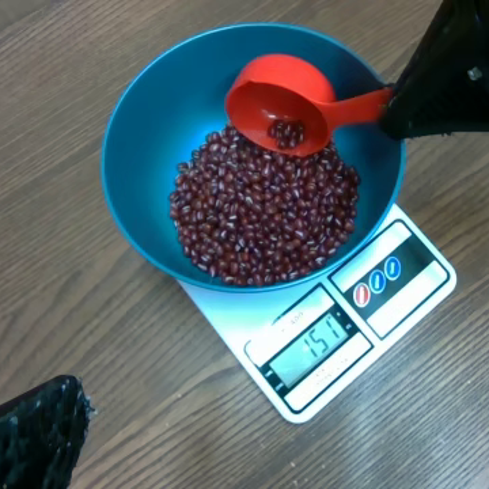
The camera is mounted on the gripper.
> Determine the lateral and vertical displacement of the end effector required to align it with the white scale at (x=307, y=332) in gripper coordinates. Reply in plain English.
The in-plane displacement from the gripper axis to the white scale at (x=307, y=332) amounts to 0.4 centimeters to the right and 10.8 centimeters down.
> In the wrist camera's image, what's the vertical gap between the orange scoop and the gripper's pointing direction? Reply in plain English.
The gripper's vertical error to the orange scoop, expressed in its own frame, is 4.2 centimeters up.
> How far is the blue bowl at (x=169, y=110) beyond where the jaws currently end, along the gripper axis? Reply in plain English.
Measured along the approach axis, the fingertips are short of the blue bowl by 21.9 centimeters.
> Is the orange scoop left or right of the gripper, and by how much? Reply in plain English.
The horizontal offset in the image from the tool tip to the orange scoop is 1.1 centimeters to the left.
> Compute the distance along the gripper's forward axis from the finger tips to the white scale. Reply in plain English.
The axial distance from the jaws to the white scale is 16.7 centimeters.
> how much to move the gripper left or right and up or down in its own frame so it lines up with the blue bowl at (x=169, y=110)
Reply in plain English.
To line the gripper up with the blue bowl at (x=169, y=110) in its own frame, it should move 8.4 centimeters to the left and 2.6 centimeters up.
